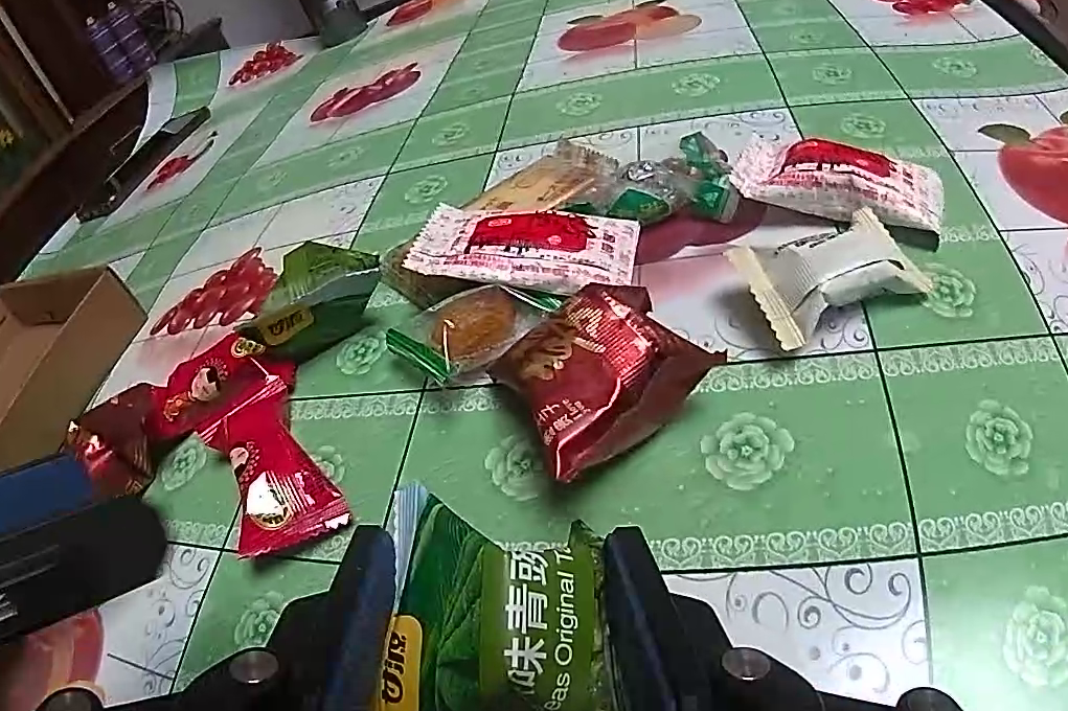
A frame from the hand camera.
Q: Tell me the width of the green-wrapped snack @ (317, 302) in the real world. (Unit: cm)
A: 3.5 cm
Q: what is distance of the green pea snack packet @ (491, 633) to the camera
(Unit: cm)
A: 11.2 cm
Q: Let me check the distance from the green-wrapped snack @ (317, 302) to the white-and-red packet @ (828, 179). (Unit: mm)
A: 175 mm
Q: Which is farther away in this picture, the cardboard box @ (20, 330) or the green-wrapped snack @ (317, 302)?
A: The cardboard box
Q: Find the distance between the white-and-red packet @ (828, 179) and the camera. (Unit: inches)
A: 7.0 in
